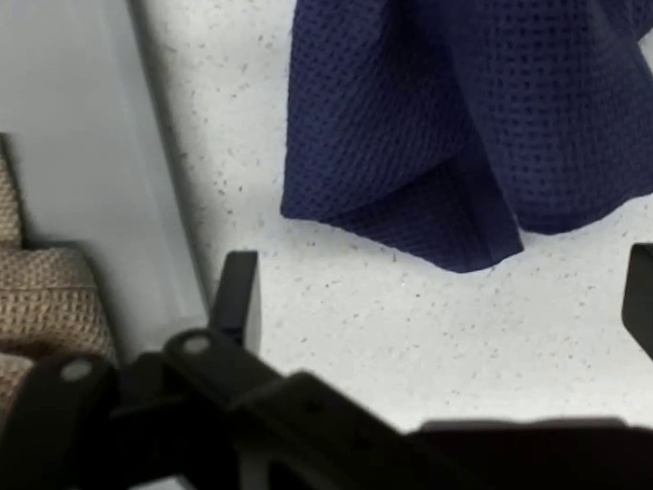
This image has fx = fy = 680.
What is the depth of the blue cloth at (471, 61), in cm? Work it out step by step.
Actual span ≈ 12.8 cm
Edges: (293, 51), (650, 73)
Span in the image = √((650 − 293)² + (73 − 51)²) = 358 px
Distance = focal length × actual span ÷ span in the image = 680 × 12.8 ÷ 358 = 24.3 cm
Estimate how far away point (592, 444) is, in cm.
9.0
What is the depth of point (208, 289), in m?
0.311
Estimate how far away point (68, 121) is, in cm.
26.4
